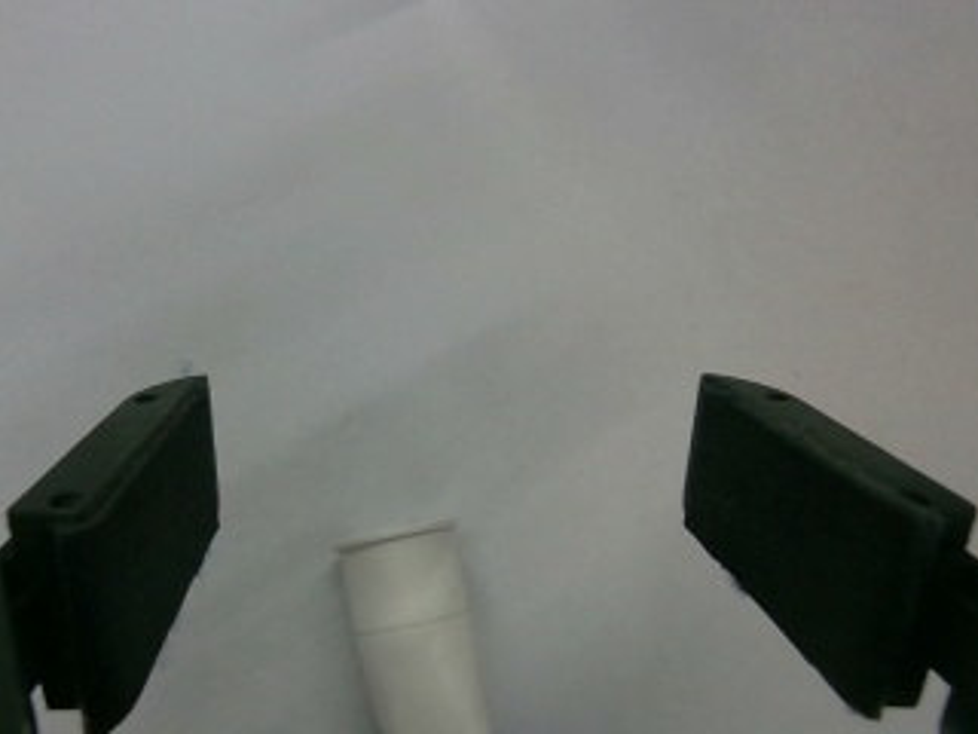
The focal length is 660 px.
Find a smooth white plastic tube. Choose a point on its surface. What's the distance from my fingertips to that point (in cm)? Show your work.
Where the fingertips would meet: pixel (460, 405), depth ~ 11.2 cm
Smooth white plastic tube: pixel (401, 567), depth ~ 12.8 cm
Ahead = object depth - fingertip depth = 12.8 - 11.2 = 1.6 cm
Right of the fingertips ~ -1.0 cm
Down from the fingertips ~ 3.2 cm
Total distance = sqrt(ahead**2 + right**2 + down**2) = sqrt(1.6**2 + (-1.0)**2 + 3.2**2) = 3.7 cm
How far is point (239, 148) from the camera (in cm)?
18.5
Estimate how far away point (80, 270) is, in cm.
17.0
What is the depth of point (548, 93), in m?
0.198
